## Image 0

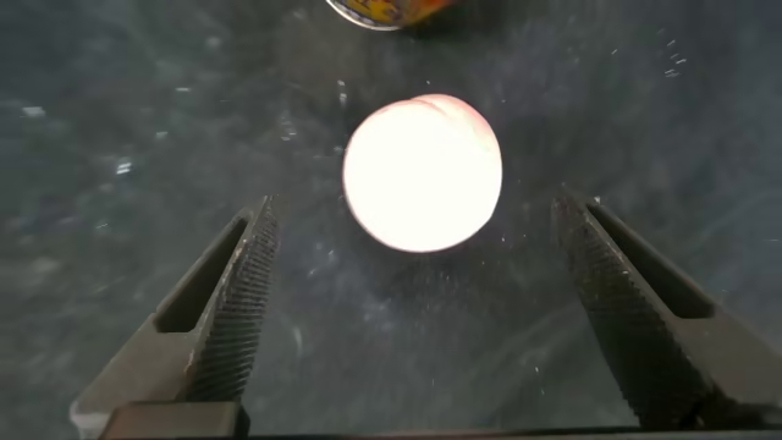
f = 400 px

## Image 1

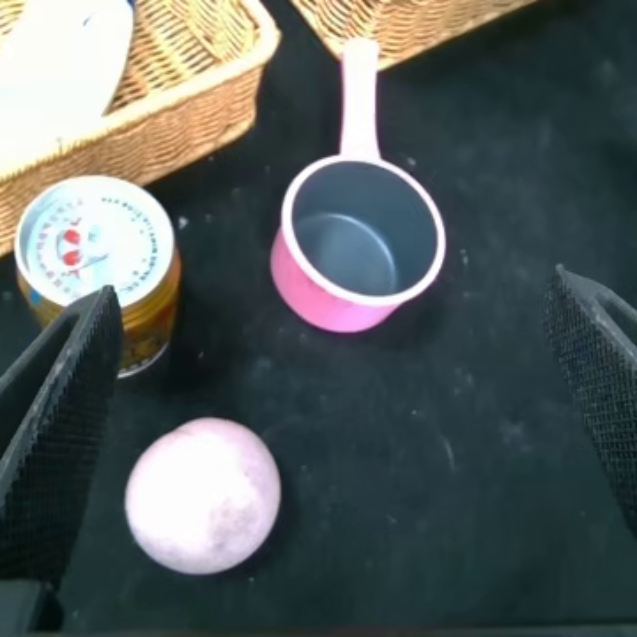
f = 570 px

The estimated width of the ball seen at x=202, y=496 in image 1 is 6.7 centimetres.
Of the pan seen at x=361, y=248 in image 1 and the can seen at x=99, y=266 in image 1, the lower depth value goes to the can.
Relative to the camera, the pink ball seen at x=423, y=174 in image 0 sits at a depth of 16.1 centimetres.
